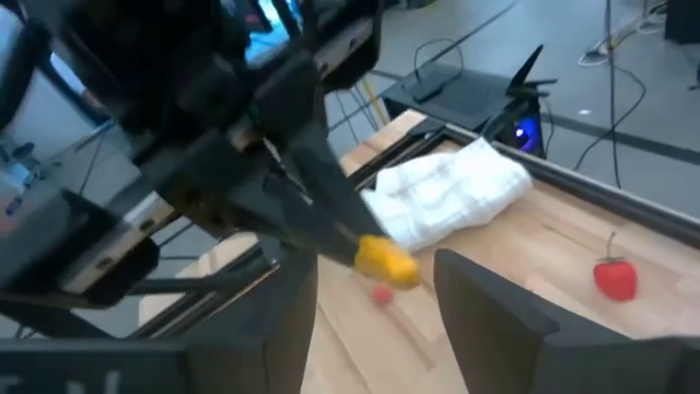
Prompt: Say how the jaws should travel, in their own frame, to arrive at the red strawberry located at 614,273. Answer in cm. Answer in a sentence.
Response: Reaching the red strawberry located at 614,273 means the fingers travel 27.6 cm right, 15.2 cm down and 22.9 cm forward.

